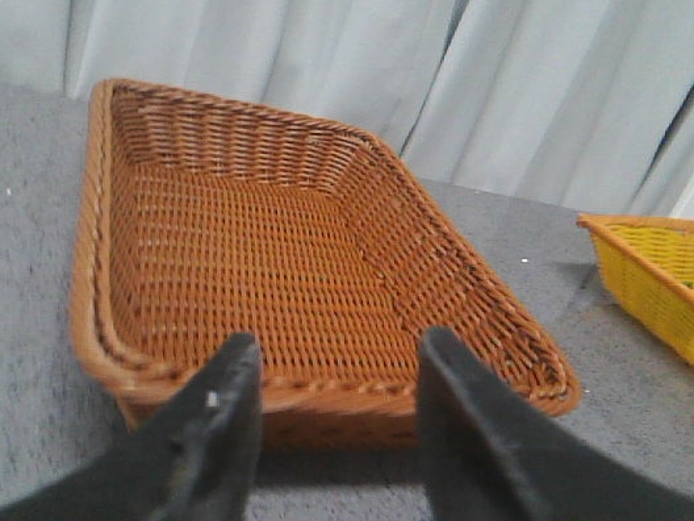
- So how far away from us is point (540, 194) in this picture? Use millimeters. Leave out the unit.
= 792
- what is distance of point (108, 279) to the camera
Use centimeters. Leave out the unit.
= 26.8
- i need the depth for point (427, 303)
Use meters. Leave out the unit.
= 0.420
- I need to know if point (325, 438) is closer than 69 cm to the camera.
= Yes.
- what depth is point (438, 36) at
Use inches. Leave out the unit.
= 24.6
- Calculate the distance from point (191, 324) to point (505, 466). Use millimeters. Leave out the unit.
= 291
